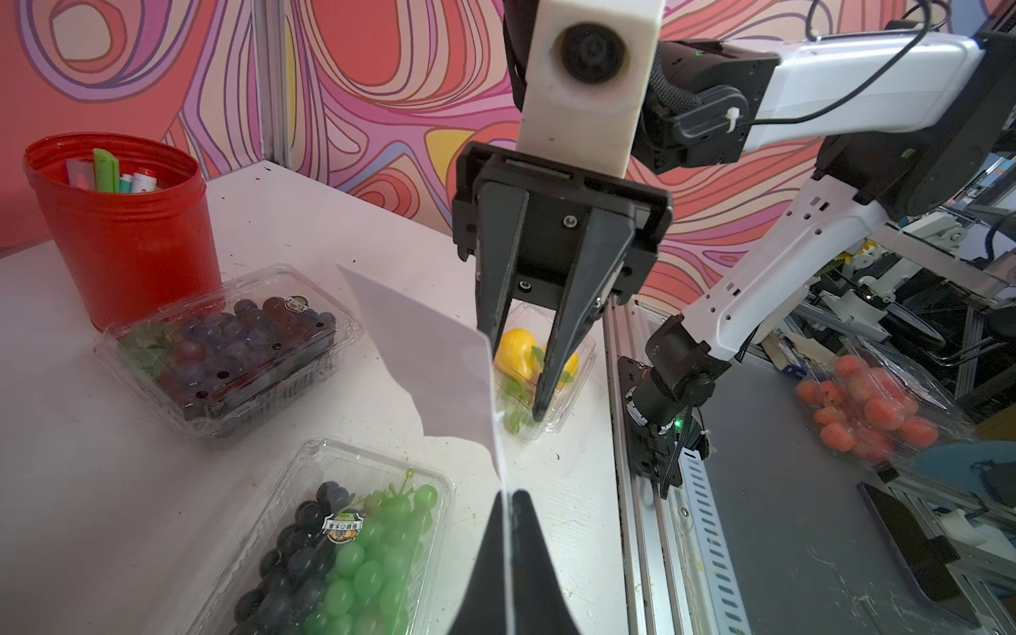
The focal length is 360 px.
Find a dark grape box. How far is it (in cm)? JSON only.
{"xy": [333, 565], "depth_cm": 23.8}
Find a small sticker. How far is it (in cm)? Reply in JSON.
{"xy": [344, 525], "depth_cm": 25.4}
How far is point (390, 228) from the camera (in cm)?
65.4
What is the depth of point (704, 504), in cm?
43.8
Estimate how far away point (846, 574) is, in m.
0.431
